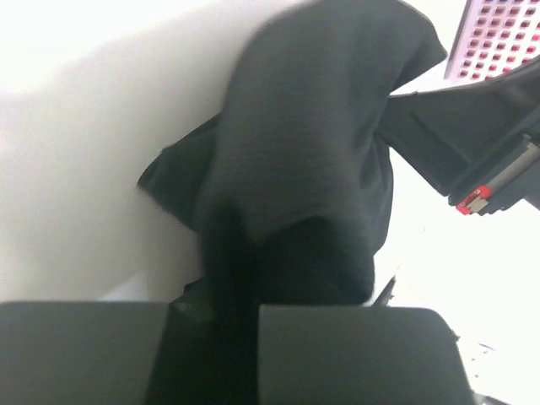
What's the camera depth reading for pixel x=388, y=250, in millimetres? -> 515
How far is pixel x=449, y=283 from me, looking through this camera, in millimetres? -> 781
What is the depth value of pixel x=147, y=229, in millimetres? -> 127
